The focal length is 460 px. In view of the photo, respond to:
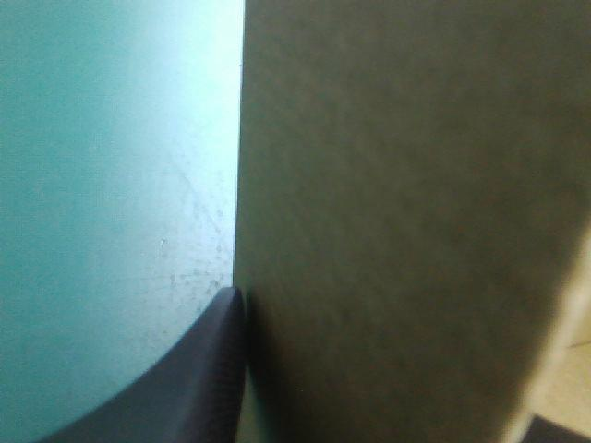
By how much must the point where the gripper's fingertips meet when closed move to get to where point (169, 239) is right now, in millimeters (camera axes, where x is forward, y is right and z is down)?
(180, -82, -5)

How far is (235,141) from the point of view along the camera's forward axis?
0.34 m

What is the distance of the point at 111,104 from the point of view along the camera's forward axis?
1.082 feet

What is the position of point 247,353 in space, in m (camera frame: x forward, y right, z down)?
(0.114, -0.011, 0.038)

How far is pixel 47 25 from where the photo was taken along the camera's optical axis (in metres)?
0.34

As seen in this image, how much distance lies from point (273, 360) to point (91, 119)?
27.5 cm

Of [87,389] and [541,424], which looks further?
[87,389]

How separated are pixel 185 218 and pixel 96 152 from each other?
7.6 centimetres

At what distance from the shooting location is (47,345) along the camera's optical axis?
0.26m

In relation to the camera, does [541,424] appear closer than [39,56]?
Yes

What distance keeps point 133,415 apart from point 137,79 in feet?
1.04

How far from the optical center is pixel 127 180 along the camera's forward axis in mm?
310

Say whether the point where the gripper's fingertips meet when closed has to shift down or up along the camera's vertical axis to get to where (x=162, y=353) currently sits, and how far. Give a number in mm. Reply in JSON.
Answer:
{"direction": "down", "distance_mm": 61}

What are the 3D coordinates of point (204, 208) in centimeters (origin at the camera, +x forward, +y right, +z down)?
(31.4, -6.0, 0.6)

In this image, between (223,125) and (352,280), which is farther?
(223,125)

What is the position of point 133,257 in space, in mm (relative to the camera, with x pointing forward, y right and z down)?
(291, -100, 38)

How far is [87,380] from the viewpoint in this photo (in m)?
0.26

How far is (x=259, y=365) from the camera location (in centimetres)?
11.0

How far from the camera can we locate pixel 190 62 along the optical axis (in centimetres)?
36.0

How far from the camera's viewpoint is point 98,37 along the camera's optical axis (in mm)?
350

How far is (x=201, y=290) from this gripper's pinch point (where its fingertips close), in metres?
0.18

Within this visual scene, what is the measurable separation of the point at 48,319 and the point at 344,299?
252mm

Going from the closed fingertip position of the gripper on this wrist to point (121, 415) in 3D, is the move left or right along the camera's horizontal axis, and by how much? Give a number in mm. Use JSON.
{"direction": "left", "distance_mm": 25}

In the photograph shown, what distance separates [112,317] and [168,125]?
0.14 m

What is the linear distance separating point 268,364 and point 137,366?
194 mm
